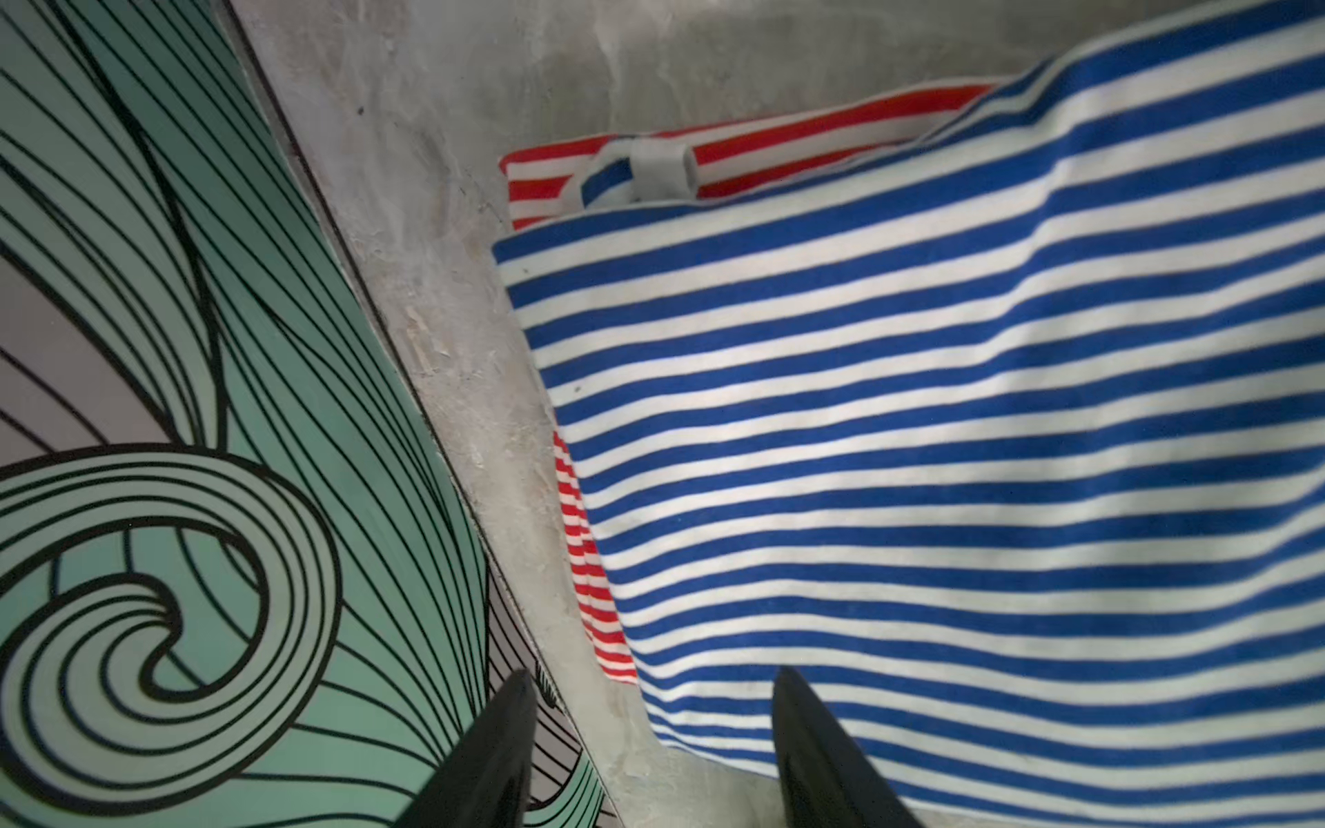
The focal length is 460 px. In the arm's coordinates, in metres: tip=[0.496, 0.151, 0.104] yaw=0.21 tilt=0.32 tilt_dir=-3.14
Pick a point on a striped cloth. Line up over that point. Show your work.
Striped cloth: pixel (936, 389)
Where the gripper would land: (712, 507)
Error right in the picture ≈ 0.056 m
Error up in the picture ≈ 0.043 m
Picture right, in the arm's axes = (cos(yaw), sin(yaw)) = (cos(0.21), sin(0.21)) = (0.978, 0.208)
Picture up, in the arm's axes = (-sin(yaw), cos(yaw)) = (-0.208, 0.978)
Move = error right * picture right + error up * picture up = 0.056 * (0.978, 0.208) + 0.043 * (-0.208, 0.978) = (0.046, 0.054) m
New position = tip + move = (0.496, 0.151) + (0.046, 0.054) = (0.542, 0.205) m
Distance to move = sqrt(0.046^2 + 0.054^2) = 0.071 m
Lined up before moving (within 0.02 m)? 0.071 >= 0.02, so no
